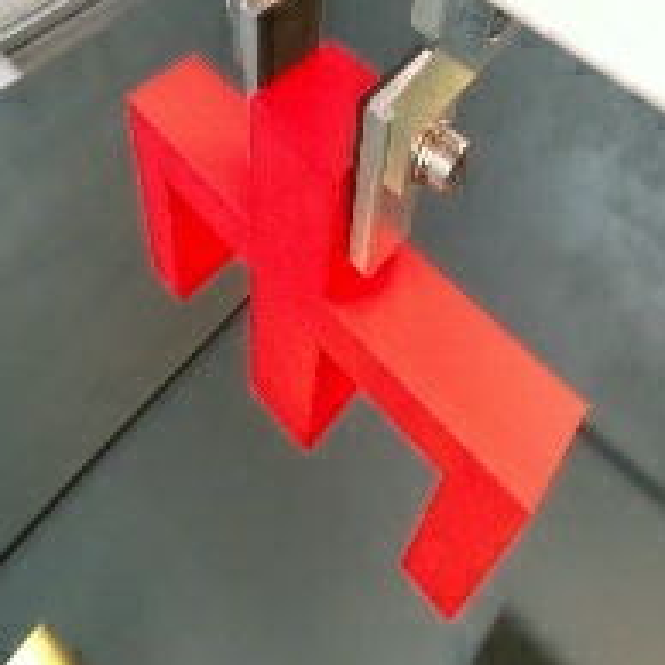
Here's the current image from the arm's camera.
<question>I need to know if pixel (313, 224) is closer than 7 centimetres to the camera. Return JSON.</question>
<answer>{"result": false}</answer>
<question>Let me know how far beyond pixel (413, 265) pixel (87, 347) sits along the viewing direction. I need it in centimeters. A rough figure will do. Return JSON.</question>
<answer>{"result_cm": 24}</answer>
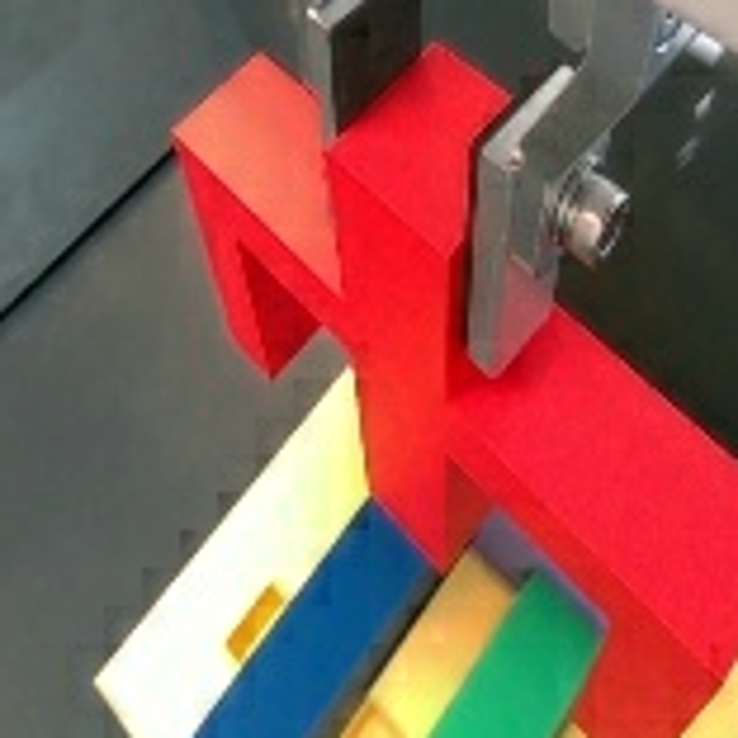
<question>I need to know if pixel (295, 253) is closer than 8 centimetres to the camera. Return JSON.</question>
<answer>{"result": false}</answer>
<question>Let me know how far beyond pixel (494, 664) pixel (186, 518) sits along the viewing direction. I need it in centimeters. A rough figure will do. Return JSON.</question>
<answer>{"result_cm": 13}</answer>
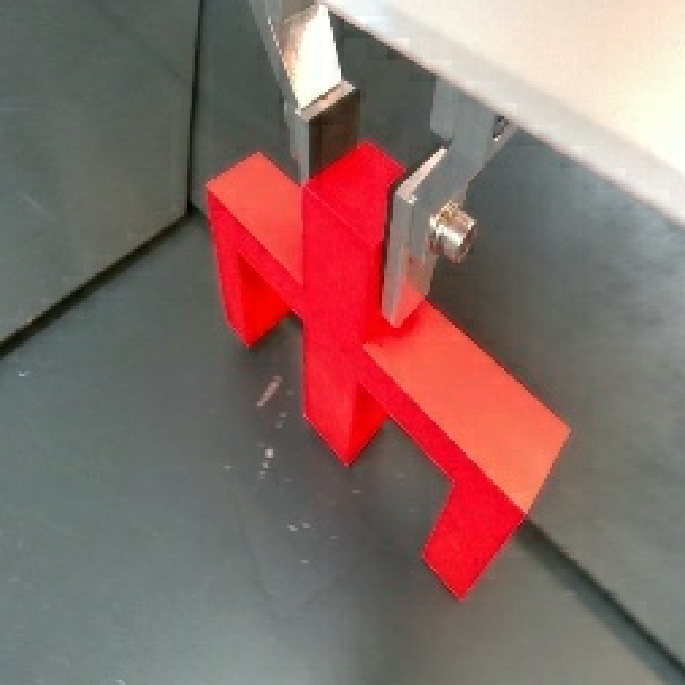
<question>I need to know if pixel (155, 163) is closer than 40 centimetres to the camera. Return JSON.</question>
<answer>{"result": true}</answer>
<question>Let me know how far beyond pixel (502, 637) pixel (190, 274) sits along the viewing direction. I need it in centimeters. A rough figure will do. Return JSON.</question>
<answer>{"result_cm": 10}</answer>
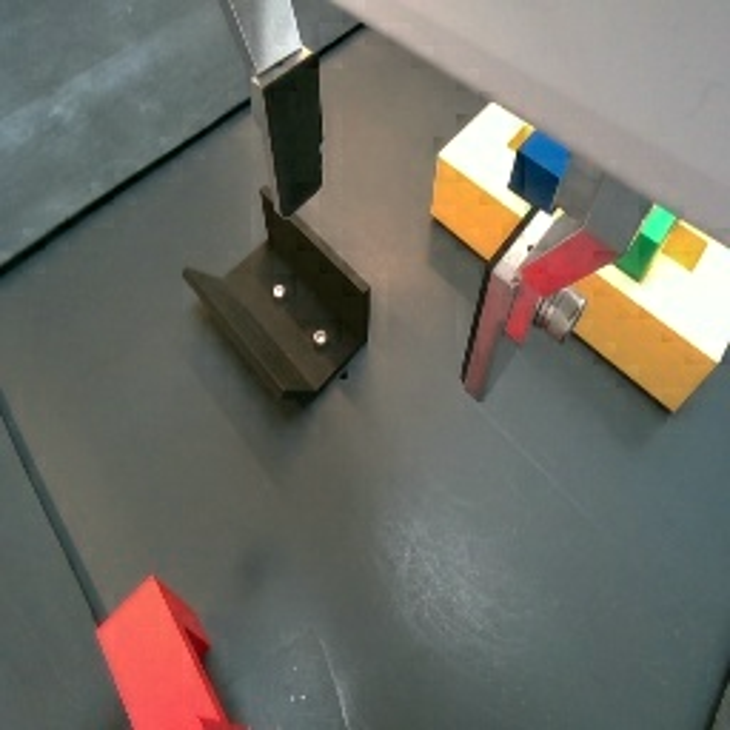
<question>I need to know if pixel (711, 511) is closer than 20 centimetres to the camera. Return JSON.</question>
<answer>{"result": false}</answer>
